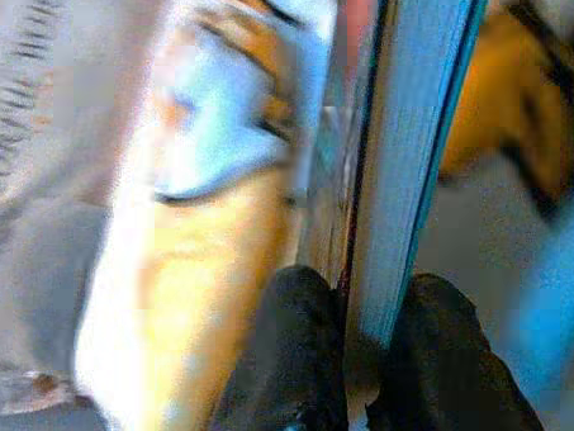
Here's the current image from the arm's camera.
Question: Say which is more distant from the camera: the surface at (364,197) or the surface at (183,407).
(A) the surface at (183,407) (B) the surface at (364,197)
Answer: A

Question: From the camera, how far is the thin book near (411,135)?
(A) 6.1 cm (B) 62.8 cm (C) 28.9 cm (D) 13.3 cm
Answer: A

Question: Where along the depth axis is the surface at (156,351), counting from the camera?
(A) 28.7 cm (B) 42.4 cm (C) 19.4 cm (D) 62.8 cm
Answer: A

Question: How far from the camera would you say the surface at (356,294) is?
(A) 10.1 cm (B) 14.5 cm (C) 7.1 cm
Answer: C

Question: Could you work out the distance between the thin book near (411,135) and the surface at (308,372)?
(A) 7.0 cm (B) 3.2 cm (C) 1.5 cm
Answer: B

